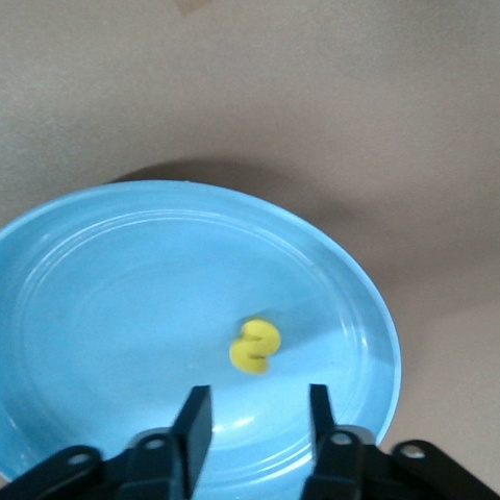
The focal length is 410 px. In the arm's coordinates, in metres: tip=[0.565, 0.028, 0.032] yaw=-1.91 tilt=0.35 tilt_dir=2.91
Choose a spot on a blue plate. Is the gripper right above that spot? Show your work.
Blue plate: pixel (109, 301)
Where the gripper would land: (260, 360)
Offset right in the picture ≈ -0.066 m
Offset up in the picture ≈ 0.033 m
Picture right, in the arm's axes = (cos(yaw), sin(yaw)) = (cos(-1.91), sin(-1.91)) = (-0.333, -0.943)
Picture up, in the arm's axes = (-sin(yaw), cos(yaw)) = (0.943, -0.333)
Move = offset right × picture right + offset up × picture up = -0.066 × (-0.333, -0.943) + 0.033 × (0.943, -0.333) = (0.053, 0.051) m
New position = tip + move = (0.565, 0.028) + (0.053, 0.051) = (0.618, 0.079) m
Length of the move = √(0.053² + 0.051²) = 0.074 m
Lined up (within 0.02 m)? 0.074 ≥ 0.02, so no
